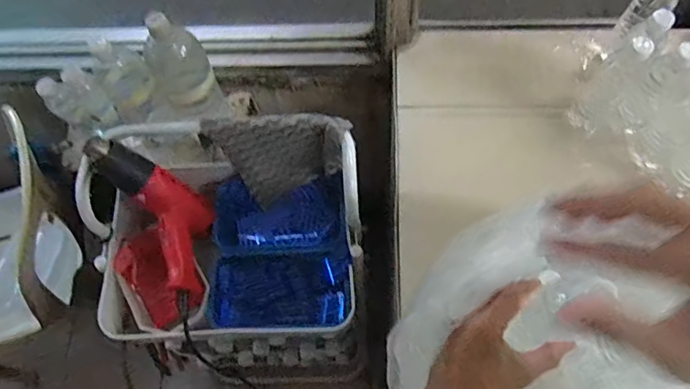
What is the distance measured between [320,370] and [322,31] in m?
0.822

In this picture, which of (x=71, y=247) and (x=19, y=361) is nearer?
(x=71, y=247)

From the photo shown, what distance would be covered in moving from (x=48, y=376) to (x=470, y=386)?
4.834ft

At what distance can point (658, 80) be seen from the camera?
2.351ft

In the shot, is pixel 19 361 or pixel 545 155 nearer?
pixel 545 155

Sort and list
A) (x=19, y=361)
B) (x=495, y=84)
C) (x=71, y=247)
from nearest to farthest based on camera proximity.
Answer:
(x=495, y=84)
(x=71, y=247)
(x=19, y=361)

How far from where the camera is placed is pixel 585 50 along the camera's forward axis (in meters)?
0.848

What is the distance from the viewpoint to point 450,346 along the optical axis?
1.334 feet

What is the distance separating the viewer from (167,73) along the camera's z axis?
0.755m

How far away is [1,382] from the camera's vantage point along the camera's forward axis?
135.7 cm

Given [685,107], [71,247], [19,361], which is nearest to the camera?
[685,107]

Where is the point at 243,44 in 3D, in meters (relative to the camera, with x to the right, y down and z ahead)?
(-0.196, -0.288, 0.920)

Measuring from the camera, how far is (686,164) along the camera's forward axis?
0.736 meters

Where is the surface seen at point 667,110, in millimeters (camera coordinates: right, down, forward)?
(489, -127, 726)

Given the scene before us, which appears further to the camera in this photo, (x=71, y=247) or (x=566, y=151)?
(x=71, y=247)

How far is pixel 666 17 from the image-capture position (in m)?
0.661

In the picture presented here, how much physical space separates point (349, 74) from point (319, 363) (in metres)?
0.725

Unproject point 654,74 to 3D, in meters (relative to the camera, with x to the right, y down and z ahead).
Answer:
(0.463, -0.179, 0.717)

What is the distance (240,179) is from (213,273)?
0.173 meters

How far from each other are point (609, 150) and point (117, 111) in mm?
831

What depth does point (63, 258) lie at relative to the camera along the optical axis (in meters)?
1.126

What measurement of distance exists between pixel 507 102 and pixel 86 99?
72.4 cm

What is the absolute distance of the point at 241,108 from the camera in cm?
96.0
